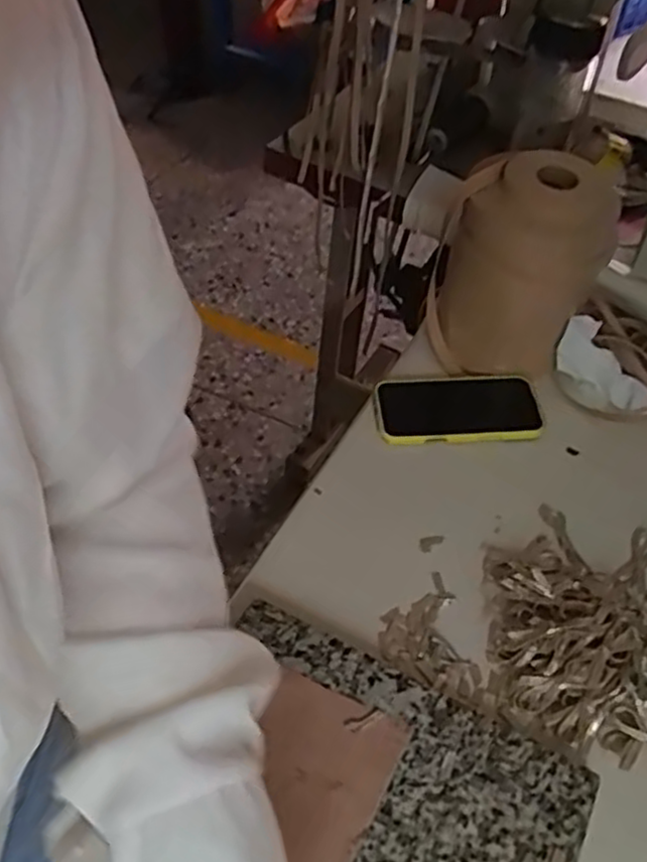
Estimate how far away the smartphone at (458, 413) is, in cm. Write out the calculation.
Edges: (375, 414), (539, 407)
Actual size across the line of sight ≈ 16.7 cm
Size in pixels = sqrt((539 - 375)^2 + (414 - 407)^2) = 164 px
Focal length ≈ 770 px
Depth = focal length * actual size / size in pixels = 770 * 16.7 / 164 = 78.4 cm
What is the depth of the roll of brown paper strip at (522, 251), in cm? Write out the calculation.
Edges: (531, 149), (531, 379)
Actual size across the line of sight ≈ 23.3 cm
Size in pixels = 379 - 149 = 230 px
Depth = focal length * actual size / size in pixels = 770 * 23.3 / 230 = 78.0 cm
